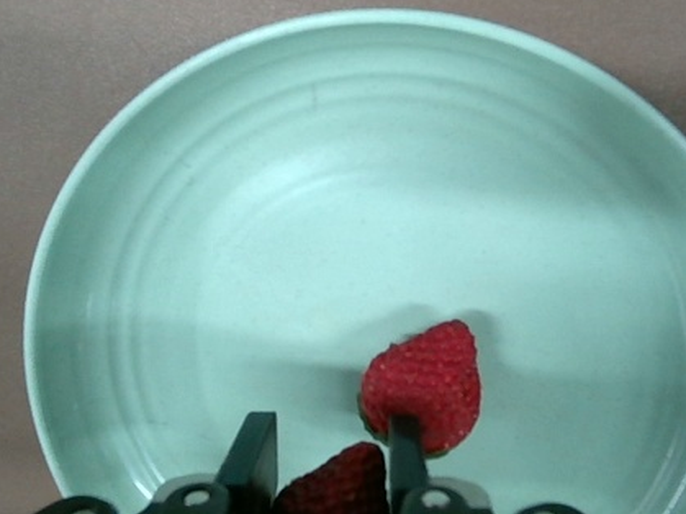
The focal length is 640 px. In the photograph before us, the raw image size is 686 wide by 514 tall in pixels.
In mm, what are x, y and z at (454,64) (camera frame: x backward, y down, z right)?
(-152, -47, 27)

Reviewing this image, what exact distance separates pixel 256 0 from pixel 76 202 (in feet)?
0.238

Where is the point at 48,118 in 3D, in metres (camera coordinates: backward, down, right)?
(-0.192, -0.042, -0.088)

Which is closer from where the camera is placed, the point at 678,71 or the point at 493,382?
the point at 678,71

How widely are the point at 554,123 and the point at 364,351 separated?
0.083 m

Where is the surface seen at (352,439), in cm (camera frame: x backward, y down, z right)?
(-19.6, 5.6, 0.3)

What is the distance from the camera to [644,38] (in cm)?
15.7

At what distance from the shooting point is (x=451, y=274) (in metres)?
0.177

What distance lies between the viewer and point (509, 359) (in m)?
0.180

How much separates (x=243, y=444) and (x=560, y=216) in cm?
9.9

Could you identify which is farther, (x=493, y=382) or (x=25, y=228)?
(x=25, y=228)

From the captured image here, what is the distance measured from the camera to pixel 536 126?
157 millimetres

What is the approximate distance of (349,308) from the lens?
185mm

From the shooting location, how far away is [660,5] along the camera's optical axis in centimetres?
15.4

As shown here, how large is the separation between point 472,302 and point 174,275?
0.087m

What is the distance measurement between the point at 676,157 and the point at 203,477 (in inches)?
4.97

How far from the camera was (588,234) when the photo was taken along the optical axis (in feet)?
0.545

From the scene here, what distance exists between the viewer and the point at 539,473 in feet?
0.612

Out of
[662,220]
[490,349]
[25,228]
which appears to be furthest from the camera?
[25,228]

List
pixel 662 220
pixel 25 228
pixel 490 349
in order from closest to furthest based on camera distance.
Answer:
pixel 662 220
pixel 490 349
pixel 25 228

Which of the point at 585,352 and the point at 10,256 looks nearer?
the point at 585,352

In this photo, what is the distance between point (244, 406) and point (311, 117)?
3.60 inches

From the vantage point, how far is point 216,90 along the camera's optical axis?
6.37 inches
